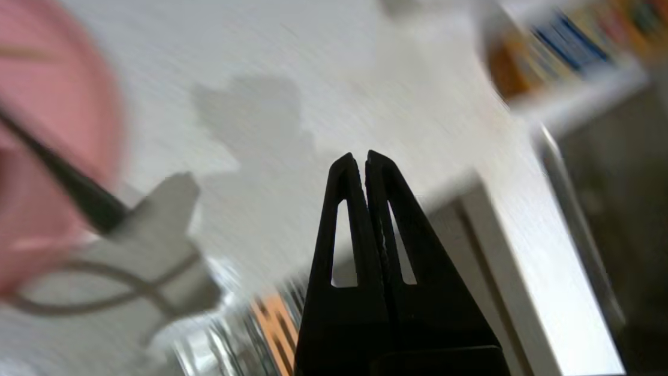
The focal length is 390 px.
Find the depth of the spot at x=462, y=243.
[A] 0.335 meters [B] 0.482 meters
B

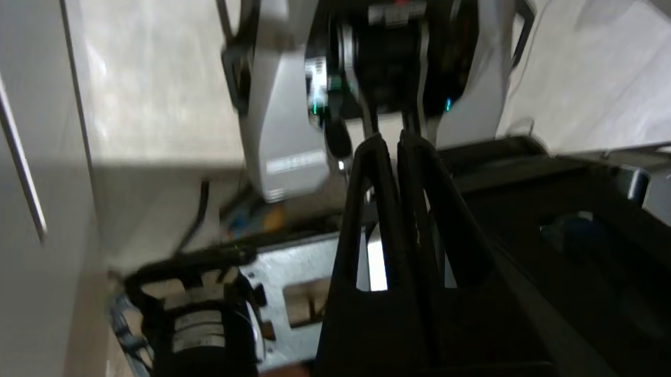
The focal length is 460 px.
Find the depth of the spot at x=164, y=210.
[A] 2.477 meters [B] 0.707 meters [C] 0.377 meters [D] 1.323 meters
D

